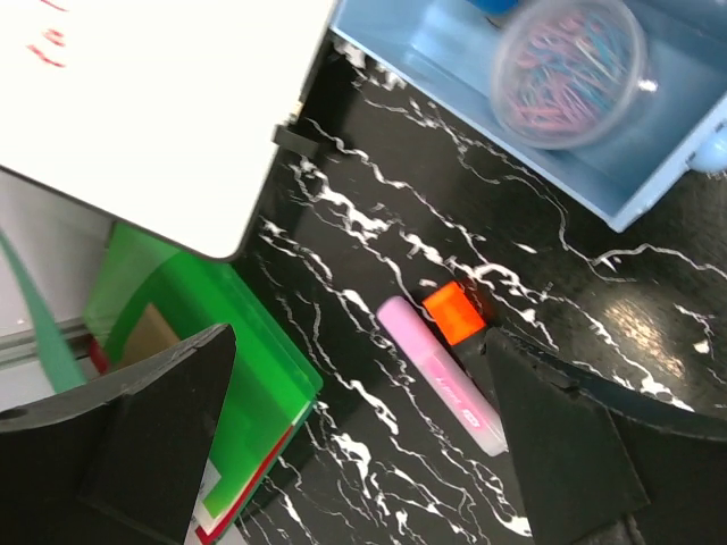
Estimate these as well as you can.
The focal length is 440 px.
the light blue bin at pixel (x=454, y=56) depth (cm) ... 25.3
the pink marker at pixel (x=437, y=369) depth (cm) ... 28.3
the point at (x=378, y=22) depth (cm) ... 23.5
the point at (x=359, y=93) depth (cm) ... 30.1
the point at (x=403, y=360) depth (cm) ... 31.9
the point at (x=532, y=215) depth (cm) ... 24.7
